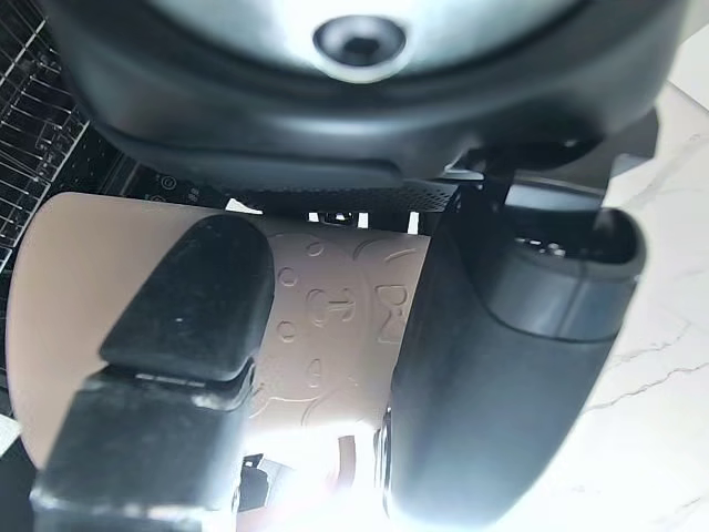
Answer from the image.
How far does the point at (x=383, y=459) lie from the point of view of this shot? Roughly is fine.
I'd say 99 millimetres.
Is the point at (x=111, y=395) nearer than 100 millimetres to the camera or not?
yes
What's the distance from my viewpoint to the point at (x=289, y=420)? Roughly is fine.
That's 94 millimetres.
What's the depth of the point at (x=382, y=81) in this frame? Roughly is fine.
The point at (x=382, y=81) sits about 52 millimetres away.
